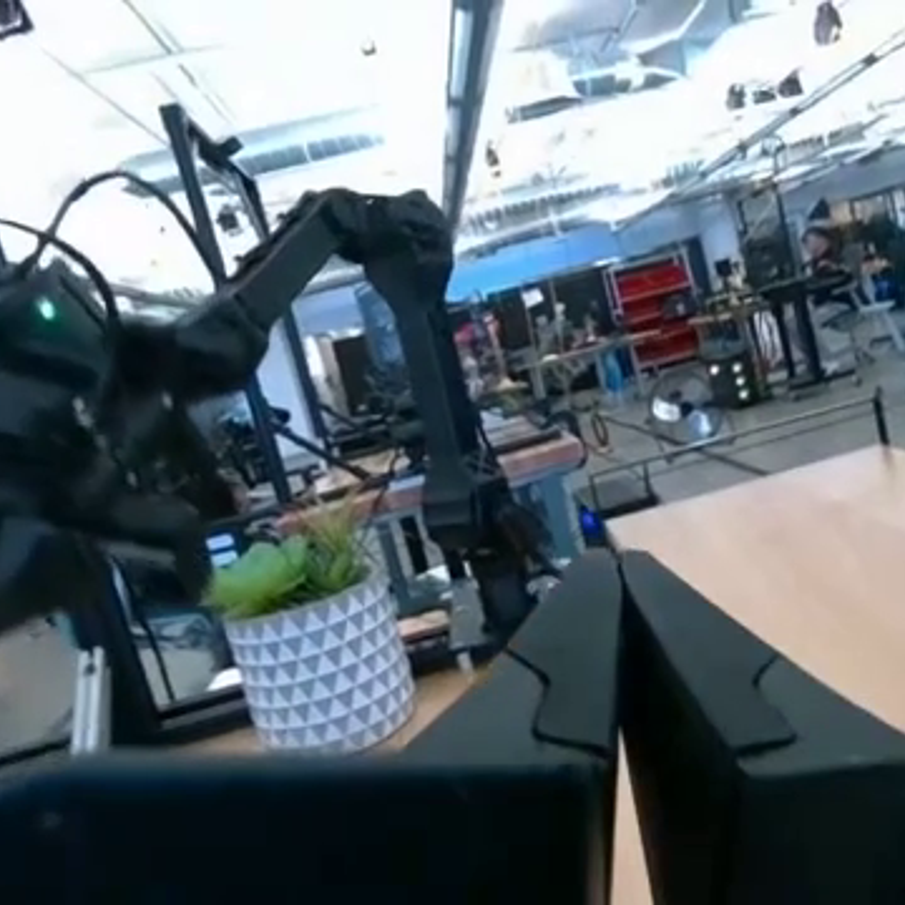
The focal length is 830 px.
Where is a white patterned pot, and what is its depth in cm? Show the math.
Position in the image: (323, 662)
Edge pixels: (248, 699), (402, 653)
Apparent size = √((402 - 248)² + (699 - 653)²) = 161 px
Real size ≈ 12.1 cm
Distance from the camera = focal length × real size / apparent size = 830 × 12.1 / 161 = 62.4 cm
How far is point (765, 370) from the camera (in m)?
5.51
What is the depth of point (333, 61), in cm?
448.1
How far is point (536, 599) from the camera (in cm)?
78.1
